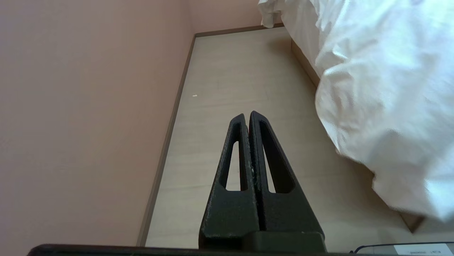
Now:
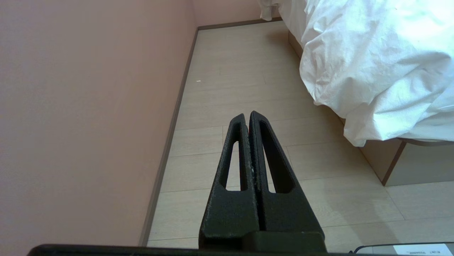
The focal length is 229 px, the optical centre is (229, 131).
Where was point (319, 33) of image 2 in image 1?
[342, 60]
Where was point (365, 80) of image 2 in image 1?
[415, 136]
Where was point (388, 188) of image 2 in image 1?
[416, 235]
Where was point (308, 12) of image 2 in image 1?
[321, 28]
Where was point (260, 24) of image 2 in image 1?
[260, 30]
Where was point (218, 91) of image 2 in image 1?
[216, 108]
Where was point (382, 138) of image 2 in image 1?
[439, 215]
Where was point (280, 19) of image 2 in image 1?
[282, 26]
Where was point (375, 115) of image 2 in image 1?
[428, 182]
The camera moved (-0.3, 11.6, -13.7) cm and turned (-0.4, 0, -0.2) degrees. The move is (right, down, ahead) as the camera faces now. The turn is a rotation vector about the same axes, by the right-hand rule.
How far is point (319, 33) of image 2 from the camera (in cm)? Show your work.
Same point in image 1: (342, 60)
Lens distortion: small
Corrected for the turn = (342, 60) rotated by (0.4, 0, 0.2) degrees = (342, 59)
Parallax in y = 59 - 33 = 26 px
Pixels from centre = 59 - 131 = -72 px
Depth = (focal length * move down - pixels from centre * move ahead) / parallax = (229 * 11.6 - (-72) * (-13.7)) / 26 = (2656.4 - 986.4) / 26 = 1670 / 26 = 64.2 cm
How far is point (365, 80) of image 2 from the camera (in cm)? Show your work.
Same point in image 1: (415, 136)
Lens distortion: small
Corrected for the turn = (415, 136) rotated by (0.4, 0, 0.2) degrees = (415, 135)
Parallax in y = 135 - 80 = 55 px
Pixels from centre = 135 - 131 = 4 px
Depth = (focal length * move down - pixels from centre * move ahead) / parallax = (229 * 11.6 - 4 * (-13.7)) / 55 = (2656.4 - (-54.8)) / 55 = 2711.2 / 55 = 49.3 cm
